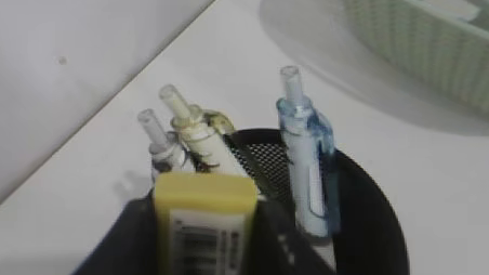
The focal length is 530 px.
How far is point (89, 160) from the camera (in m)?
0.30
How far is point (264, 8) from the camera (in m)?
0.33
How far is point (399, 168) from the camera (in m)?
0.26
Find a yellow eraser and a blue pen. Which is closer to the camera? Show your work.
Yellow eraser: at (203, 256), depth ~ 10.7 cm
Blue pen: at (307, 158), depth ~ 15.9 cm
Depths: 10.7 < 15.9
Answer: yellow eraser
